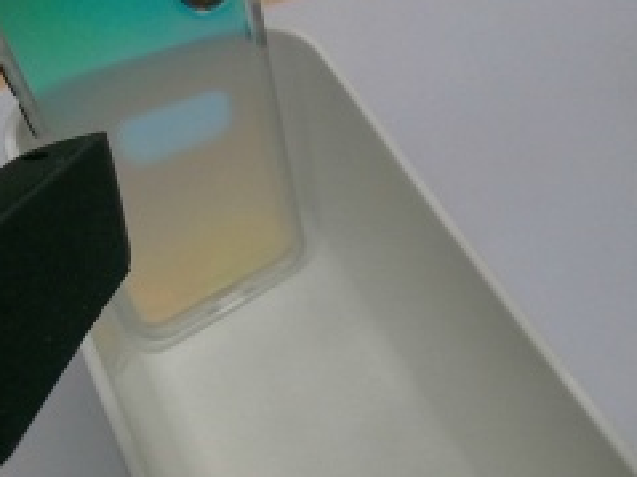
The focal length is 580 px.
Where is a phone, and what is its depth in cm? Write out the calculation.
Pixel: (131, 54)
Endpoints: (32, 136), (273, 90)
Size in pixels = sqrt((273 - 32)**2 + (136 - 90)**2) = 245 px
True size ~ 7.7 cm
Depth = focal length * true size / size in pixels = 580 * 7.7 / 245 = 18.2 cm
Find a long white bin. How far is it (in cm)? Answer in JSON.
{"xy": [369, 401], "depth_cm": 21.9}
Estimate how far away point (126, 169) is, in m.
0.195
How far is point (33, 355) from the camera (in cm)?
6.9
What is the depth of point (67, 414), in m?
0.207
